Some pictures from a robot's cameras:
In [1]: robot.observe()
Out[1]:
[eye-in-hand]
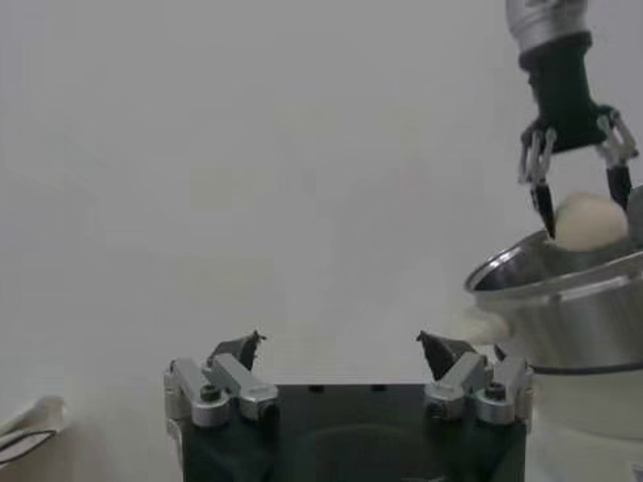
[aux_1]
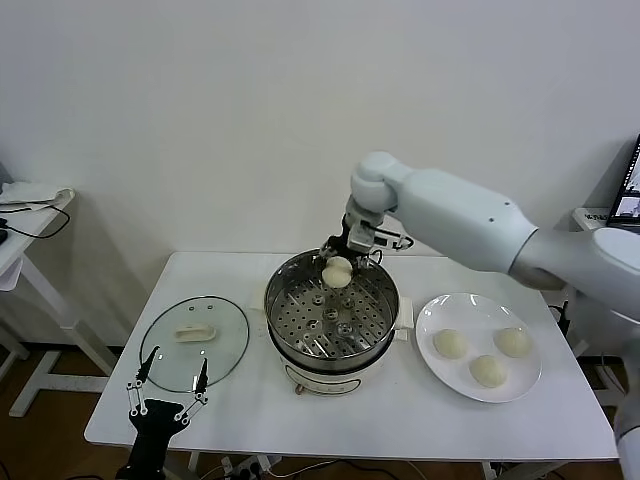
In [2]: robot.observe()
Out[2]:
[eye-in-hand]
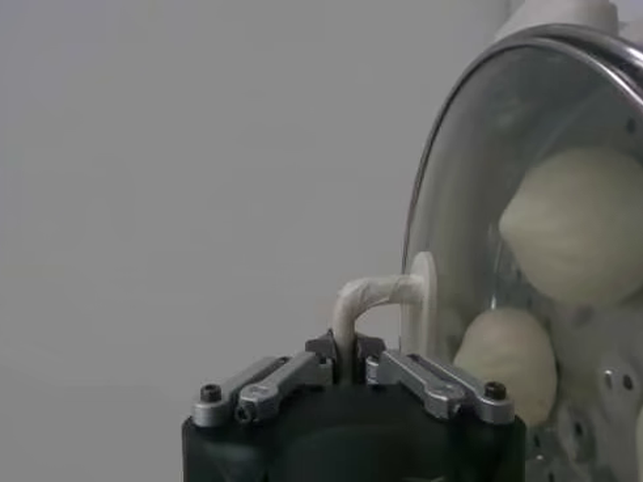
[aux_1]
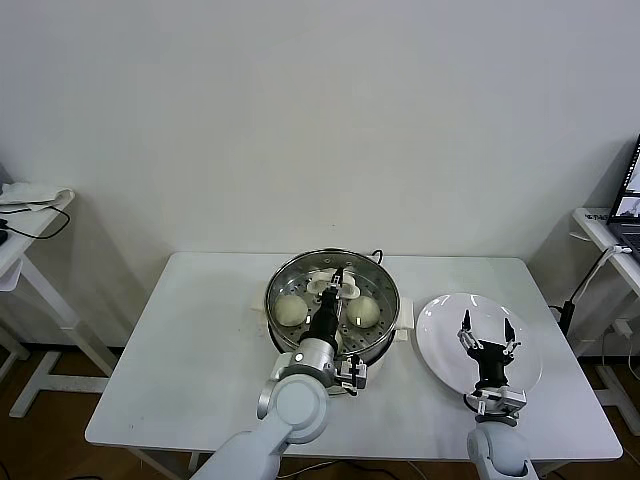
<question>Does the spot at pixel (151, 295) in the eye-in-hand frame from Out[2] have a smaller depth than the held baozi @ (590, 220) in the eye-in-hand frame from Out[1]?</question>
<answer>no</answer>
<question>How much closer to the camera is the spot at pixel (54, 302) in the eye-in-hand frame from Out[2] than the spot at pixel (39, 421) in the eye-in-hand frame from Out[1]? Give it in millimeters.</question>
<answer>189 millimeters</answer>
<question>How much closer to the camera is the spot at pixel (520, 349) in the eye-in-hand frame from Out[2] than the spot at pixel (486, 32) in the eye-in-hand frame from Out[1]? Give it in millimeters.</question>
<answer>418 millimeters</answer>
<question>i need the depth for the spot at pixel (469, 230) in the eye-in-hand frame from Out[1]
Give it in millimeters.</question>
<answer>701 millimeters</answer>
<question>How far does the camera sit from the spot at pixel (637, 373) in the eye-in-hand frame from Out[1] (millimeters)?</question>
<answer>287 millimeters</answer>
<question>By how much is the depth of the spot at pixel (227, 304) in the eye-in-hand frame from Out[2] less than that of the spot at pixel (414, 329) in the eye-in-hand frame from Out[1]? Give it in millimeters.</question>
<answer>201 millimeters</answer>
